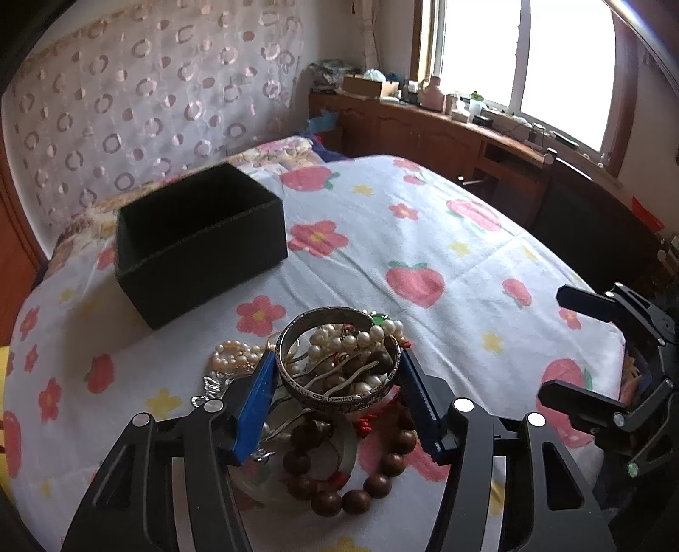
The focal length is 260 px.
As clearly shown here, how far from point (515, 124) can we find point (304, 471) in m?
1.716

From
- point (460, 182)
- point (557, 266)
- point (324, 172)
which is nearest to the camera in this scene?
point (557, 266)

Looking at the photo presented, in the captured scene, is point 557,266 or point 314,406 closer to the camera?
point 314,406

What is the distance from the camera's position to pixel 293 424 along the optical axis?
116 millimetres

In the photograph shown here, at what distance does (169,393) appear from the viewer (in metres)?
0.130

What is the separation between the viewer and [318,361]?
0.398 ft

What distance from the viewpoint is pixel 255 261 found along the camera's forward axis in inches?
7.48

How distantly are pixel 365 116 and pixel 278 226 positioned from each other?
1702 millimetres

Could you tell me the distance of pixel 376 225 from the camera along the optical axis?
25.7 centimetres

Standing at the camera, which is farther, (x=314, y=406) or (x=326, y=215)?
(x=326, y=215)

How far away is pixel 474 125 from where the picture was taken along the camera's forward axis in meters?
1.073

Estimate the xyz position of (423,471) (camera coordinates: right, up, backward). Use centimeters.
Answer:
(4.5, -9.8, -11.0)

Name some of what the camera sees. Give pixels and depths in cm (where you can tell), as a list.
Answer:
- brown bead bracelet [356, 502]
- open black box [199, 242]: 14.7 cm
- silver bangle [337, 361]

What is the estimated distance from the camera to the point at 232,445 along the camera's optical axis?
6.1 centimetres

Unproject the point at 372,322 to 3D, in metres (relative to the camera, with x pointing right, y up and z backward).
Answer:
(0.017, -0.018, -0.135)

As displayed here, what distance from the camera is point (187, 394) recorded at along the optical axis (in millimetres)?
132

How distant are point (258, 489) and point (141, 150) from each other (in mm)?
2064

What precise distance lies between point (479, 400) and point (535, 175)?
1282 mm
